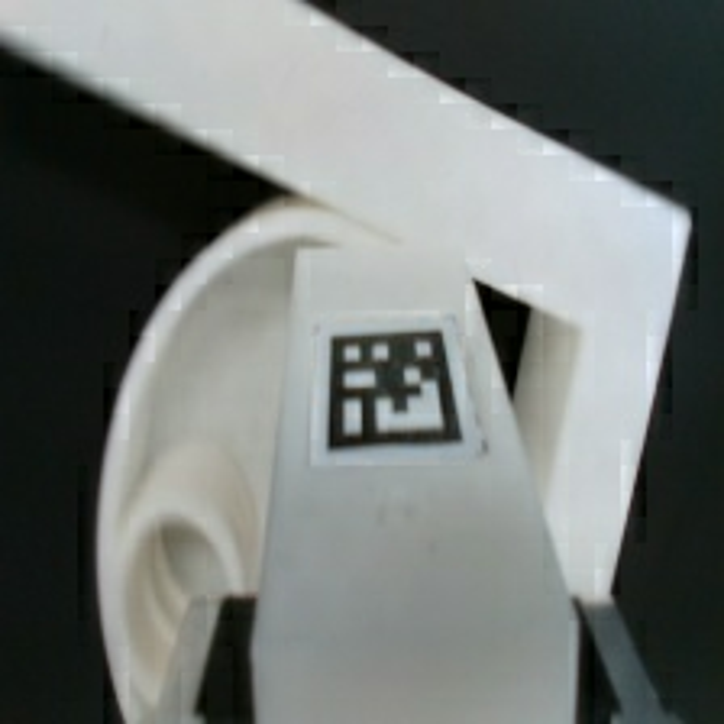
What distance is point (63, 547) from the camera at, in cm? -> 15.1 centimeters.
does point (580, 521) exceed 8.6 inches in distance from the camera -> No.
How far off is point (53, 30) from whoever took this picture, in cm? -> 10.2 centimeters.
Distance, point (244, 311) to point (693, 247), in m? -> 0.126 meters.
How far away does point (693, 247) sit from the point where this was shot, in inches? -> 5.7 inches.
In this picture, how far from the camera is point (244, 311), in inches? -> 5.3 inches.
